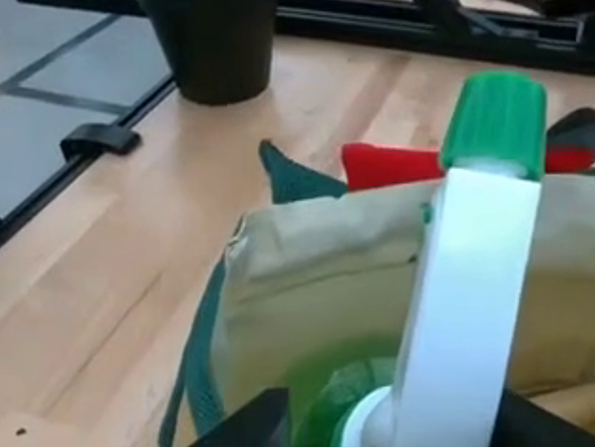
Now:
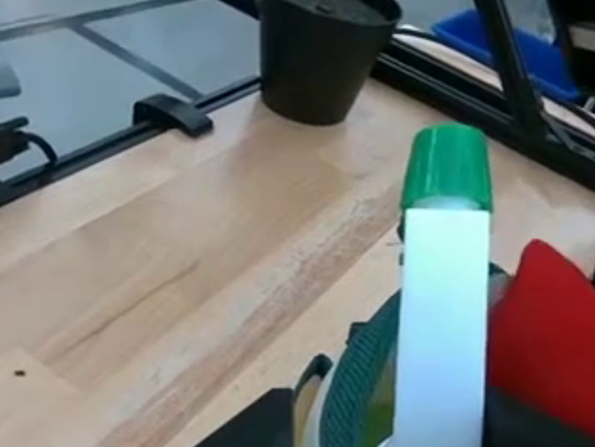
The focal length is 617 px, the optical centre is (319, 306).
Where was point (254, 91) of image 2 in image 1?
[172, 90]
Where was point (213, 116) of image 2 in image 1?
[138, 128]
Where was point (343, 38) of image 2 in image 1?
[233, 6]
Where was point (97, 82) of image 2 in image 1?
[48, 136]
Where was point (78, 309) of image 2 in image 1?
[60, 354]
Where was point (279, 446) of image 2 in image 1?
on the gripper
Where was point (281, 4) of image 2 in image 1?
out of view
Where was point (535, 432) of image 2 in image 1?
on the gripper
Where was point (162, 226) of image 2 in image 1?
[118, 249]
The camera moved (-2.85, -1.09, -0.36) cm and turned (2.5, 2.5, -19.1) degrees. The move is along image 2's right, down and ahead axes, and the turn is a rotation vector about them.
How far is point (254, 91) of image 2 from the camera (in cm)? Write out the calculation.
Match in image 1: (172, 90)
Lens distortion: small
Corrected for the turn = (172, 90) rotated by (-2.5, -2.5, 19.1) degrees = (221, 77)
Parallax in x = 221 - 254 = -33 px
Pixels from centre = 221 - 319 = -98 px
Depth = (focal length * move right - pixels from centre * move ahead) / parallax = (617 * (-2.85) - (-98) * (-0.36)) / (-33) = (-1758.45 - 35.28) / (-33) = -1793.73 / (-33) = 54.4 cm
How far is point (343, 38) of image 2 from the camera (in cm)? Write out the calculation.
Match in image 1: (233, 6)
Lens distortion: small
Corrected for the turn = (233, 6) rotated by (-2.5, -2.5, 19.1) degrees = (305, 22)
Parallax in x = 305 - 343 = -38 px
Pixels from centre = 305 - 319 = -14 px
Depth = (focal length * move right - pixels from centre * move ahead) / parallax = (617 * (-2.85) - (-14) * (-0.36)) / (-38) = (-1758.45 - 5.04) / (-38) = -1763.49 / (-38) = 46.4 cm
